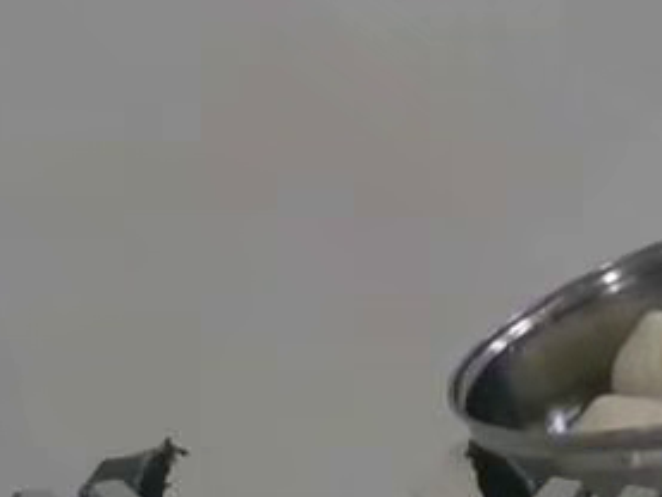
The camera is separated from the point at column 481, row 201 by 67.9 cm.
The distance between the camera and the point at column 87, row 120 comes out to 61.0 cm.
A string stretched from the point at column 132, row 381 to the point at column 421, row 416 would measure 25.2 cm.
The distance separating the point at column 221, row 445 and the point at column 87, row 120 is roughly 28.8 cm.
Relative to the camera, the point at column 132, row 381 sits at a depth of 63.5 cm.
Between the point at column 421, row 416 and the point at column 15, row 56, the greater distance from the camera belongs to the point at column 421, row 416.
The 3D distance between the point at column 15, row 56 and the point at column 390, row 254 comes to 33.8 cm.
